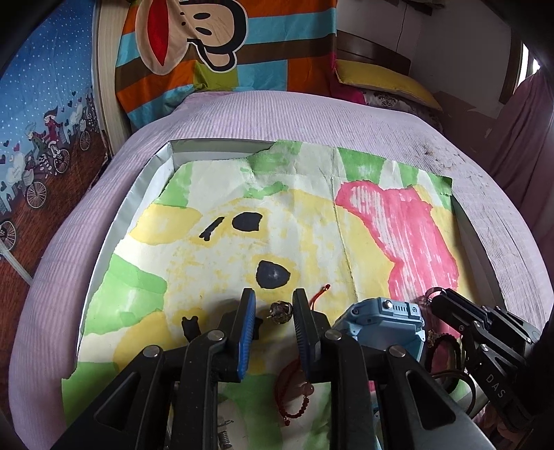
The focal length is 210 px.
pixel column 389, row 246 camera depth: 17.3 cm
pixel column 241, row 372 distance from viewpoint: 6.6 cm
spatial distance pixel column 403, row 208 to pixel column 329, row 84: 107.8 cm
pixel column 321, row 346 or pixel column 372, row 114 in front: pixel column 321, row 346
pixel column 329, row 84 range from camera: 88.7 cm
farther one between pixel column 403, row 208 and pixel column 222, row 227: pixel column 403, row 208
